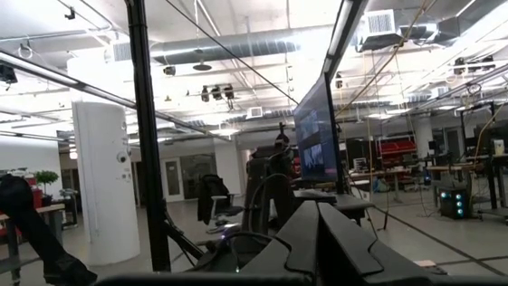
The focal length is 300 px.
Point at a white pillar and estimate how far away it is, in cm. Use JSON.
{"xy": [421, 122], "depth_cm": 537.6}
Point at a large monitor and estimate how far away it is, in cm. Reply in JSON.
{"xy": [317, 136], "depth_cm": 132.5}
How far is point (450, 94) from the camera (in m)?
5.26
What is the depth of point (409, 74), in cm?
515.8
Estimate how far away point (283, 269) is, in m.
0.06
